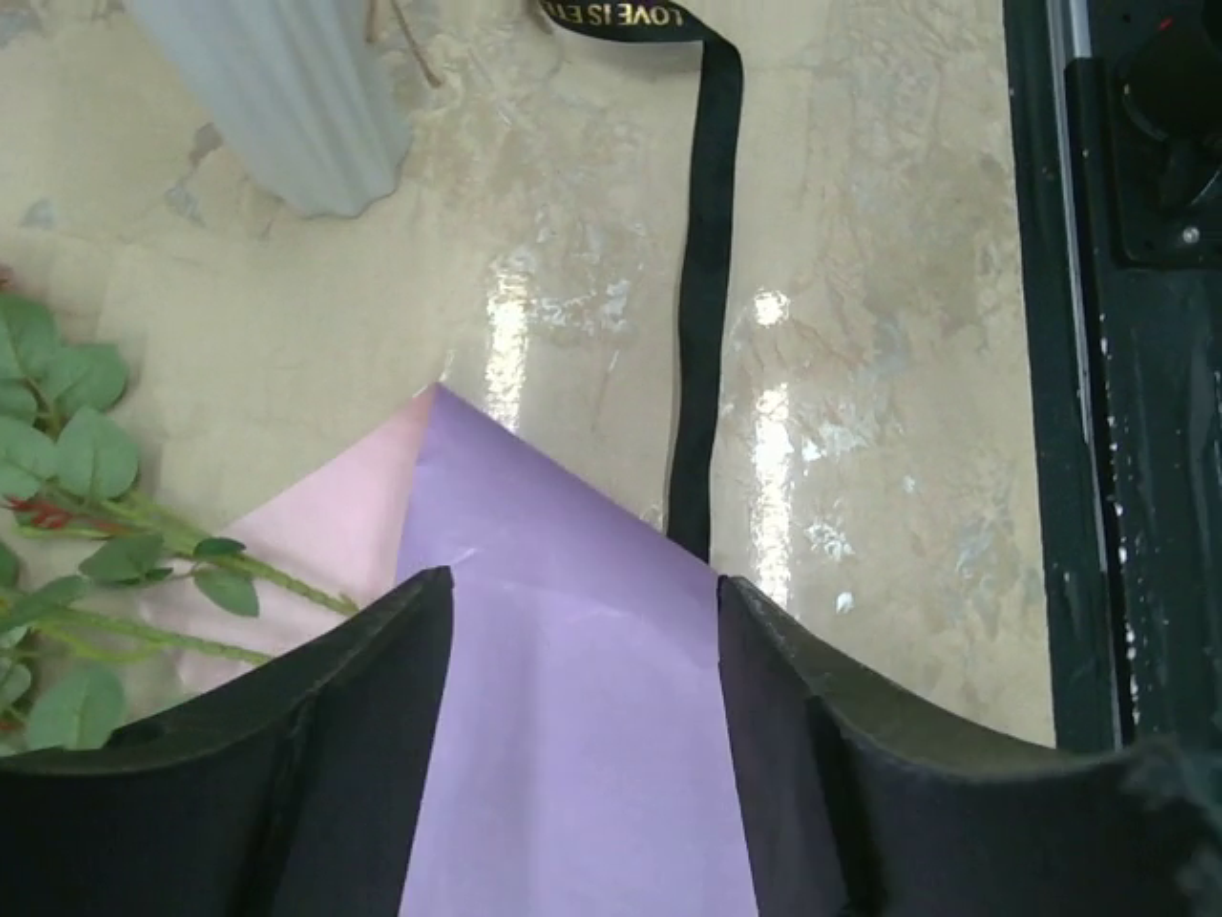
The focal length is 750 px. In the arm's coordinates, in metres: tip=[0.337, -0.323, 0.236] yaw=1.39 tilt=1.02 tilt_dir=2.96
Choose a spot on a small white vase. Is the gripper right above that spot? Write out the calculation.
Small white vase: pixel (291, 85)
Where the gripper would land: (594, 594)
Gap right in the picture: about -0.119 m
Gap up in the picture: about 0.194 m
Picture right, in the arm's axes = (cos(yaw), sin(yaw)) = (cos(1.39), sin(1.39)) = (0.180, 0.984)
Picture up, in the arm's axes = (-sin(yaw), cos(yaw)) = (-0.984, 0.180)
Move = gap right * picture right + gap up * picture up = -0.119 * (0.180, 0.984) + 0.194 * (-0.984, 0.180) = (-0.212, -0.082) m
New position = tip + move = (0.337, -0.323) + (-0.212, -0.082) = (0.125, -0.405) m
Distance to move = sqrt((-0.212)^2 + (-0.082)^2) = 0.227 m
Lined up (within 0.02 m)? 0.227 >= 0.02, so no
